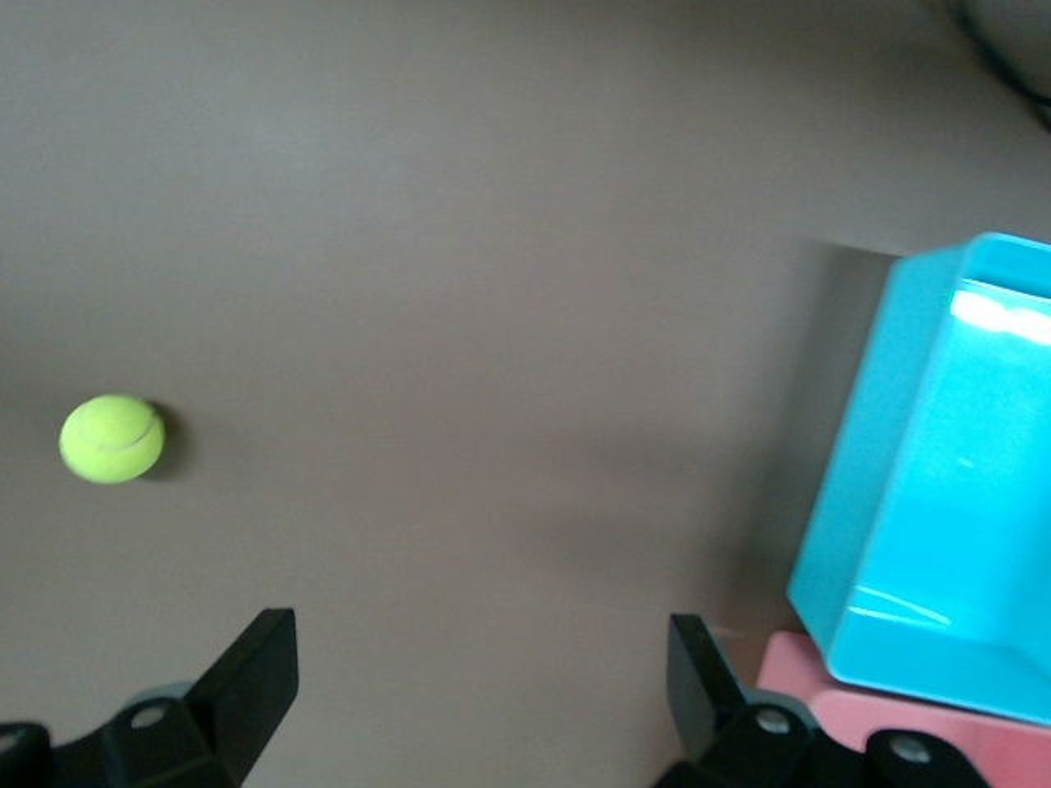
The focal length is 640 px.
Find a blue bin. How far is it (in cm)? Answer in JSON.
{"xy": [922, 586], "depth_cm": 54.7}
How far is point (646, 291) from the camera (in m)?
0.501
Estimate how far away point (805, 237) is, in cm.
49.5
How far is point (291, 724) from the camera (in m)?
0.560
